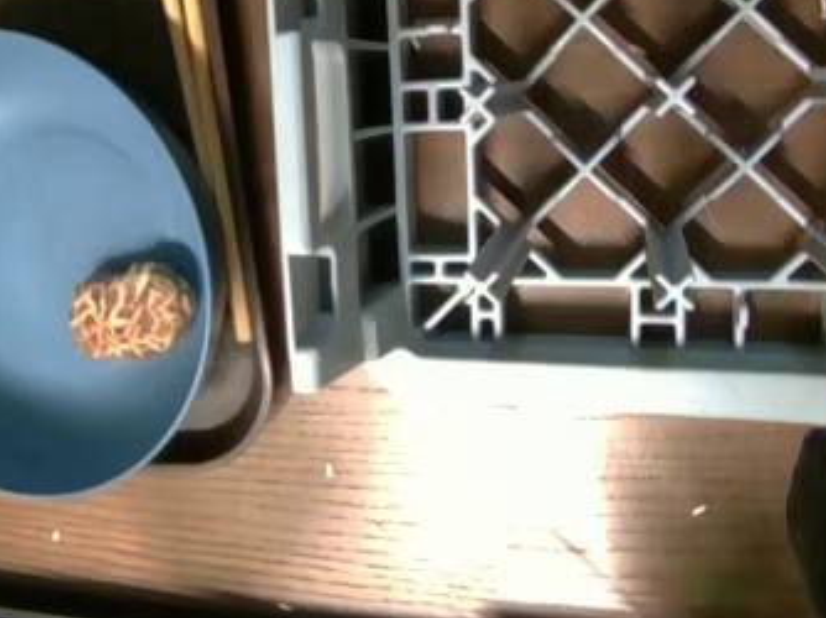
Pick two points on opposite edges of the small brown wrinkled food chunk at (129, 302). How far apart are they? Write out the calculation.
Real size ≈ 3.8 cm
Edges: (120, 274), (148, 356)
Size in the image = sqrt((148 - 120)^2 + (356 - 274)^2) = 87 px
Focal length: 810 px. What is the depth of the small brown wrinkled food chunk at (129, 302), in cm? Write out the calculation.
Depth = focal length * real size / size in the image = 810 * 3.8 / 87 = 35.4 cm
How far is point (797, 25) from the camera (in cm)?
28.0
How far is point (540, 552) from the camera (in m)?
0.342
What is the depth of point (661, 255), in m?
0.286
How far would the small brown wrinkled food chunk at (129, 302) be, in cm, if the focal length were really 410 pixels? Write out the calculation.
Depth = focal length * real size / size in the image = 410 * 3.8 / 87 = 17.9 cm
